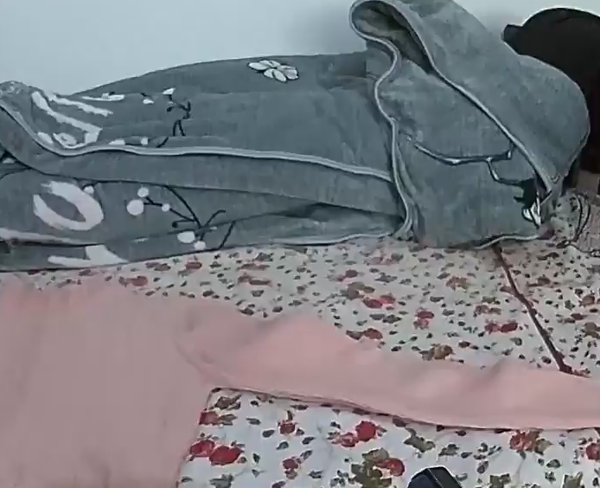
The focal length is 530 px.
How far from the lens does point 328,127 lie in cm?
73.8

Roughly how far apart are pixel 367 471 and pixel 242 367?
0.165 meters

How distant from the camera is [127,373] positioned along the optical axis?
468 mm

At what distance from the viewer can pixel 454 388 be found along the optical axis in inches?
17.86

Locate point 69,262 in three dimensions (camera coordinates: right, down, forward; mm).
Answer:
(-310, 21, 677)

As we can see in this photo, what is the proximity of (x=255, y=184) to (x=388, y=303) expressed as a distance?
0.773 feet

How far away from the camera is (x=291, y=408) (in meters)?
0.430

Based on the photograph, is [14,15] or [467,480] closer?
[467,480]

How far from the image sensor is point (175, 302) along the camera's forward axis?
59.6 cm

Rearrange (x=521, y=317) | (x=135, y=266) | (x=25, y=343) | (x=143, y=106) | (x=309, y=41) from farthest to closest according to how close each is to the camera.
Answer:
(x=309, y=41) → (x=143, y=106) → (x=135, y=266) → (x=521, y=317) → (x=25, y=343)

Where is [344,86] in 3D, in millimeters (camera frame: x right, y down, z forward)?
(79, -254, 839)

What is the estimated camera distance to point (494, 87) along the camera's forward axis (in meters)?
0.705

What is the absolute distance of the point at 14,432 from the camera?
1.270 ft

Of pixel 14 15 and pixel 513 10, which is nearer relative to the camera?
pixel 14 15

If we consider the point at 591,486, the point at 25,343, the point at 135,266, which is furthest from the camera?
the point at 135,266

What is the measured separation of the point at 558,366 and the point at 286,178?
0.410 meters

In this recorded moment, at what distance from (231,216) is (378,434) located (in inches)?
15.79

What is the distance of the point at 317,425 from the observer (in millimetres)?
409

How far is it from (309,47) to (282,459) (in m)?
0.823

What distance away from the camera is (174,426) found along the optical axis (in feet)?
1.329

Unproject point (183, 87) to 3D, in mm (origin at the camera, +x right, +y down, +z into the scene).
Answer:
(-188, -270, 875)

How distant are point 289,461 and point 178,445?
0.088 m

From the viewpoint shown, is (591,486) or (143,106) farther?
(143,106)
